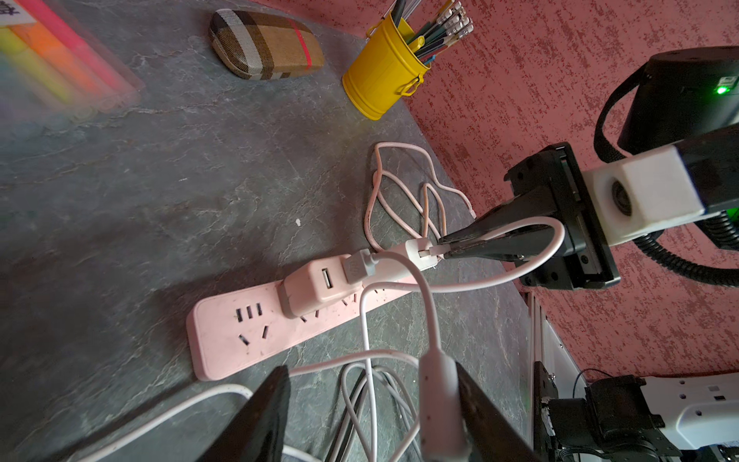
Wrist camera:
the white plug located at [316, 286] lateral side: left
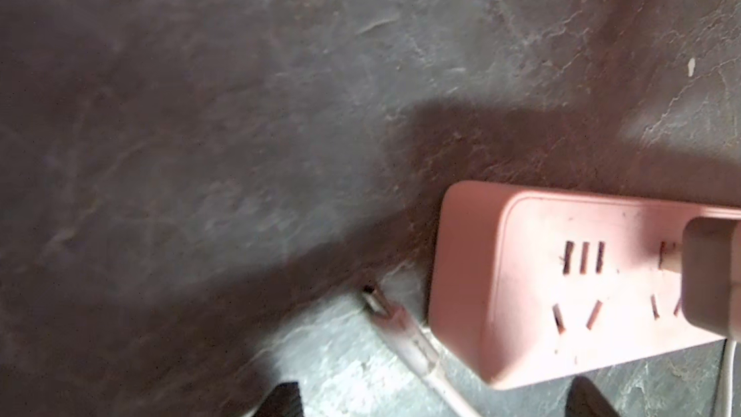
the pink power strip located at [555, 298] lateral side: right
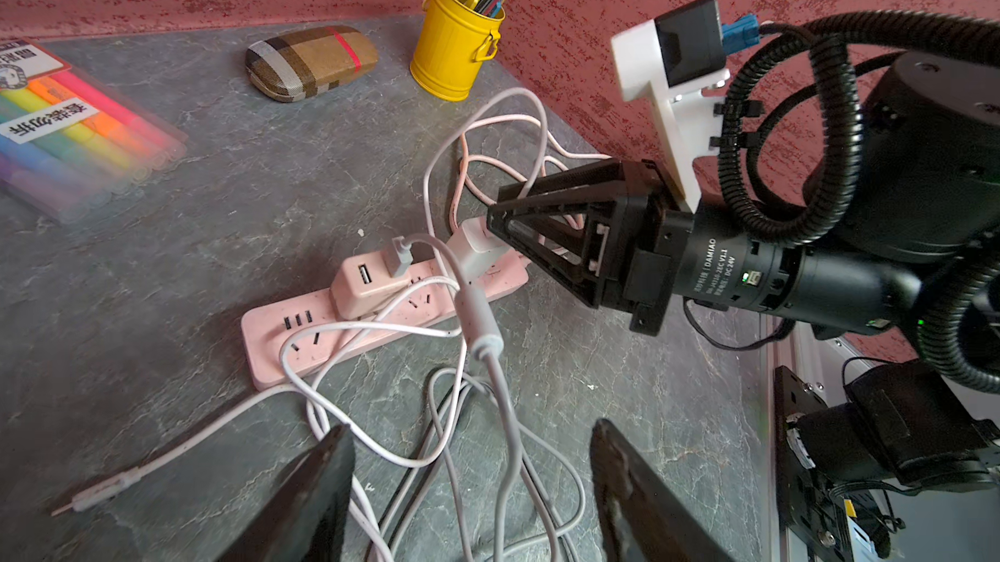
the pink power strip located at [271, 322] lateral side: left
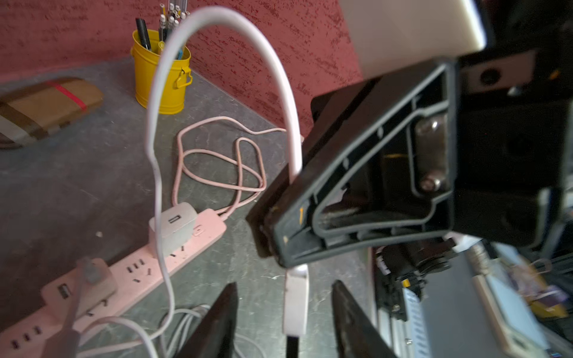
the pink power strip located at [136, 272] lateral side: left
